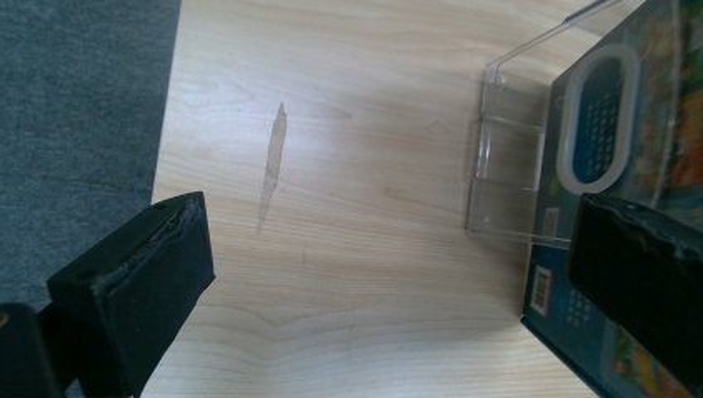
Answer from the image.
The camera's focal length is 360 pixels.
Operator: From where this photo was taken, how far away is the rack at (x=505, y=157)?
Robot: ~31.2 cm
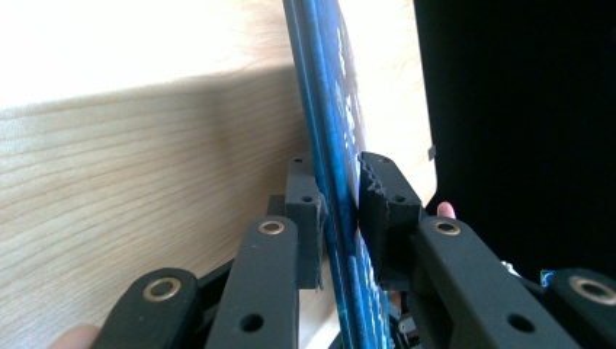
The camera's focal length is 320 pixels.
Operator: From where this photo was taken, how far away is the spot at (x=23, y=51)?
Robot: ~12.3 cm
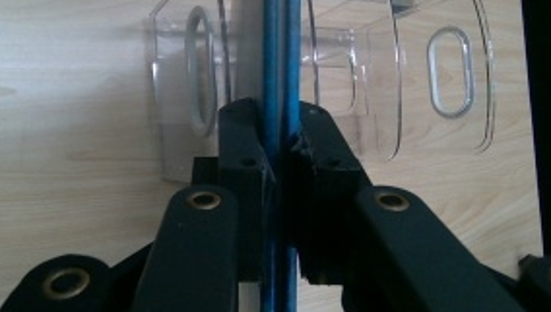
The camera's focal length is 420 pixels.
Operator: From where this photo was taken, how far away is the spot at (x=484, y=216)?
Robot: ~59.9 cm
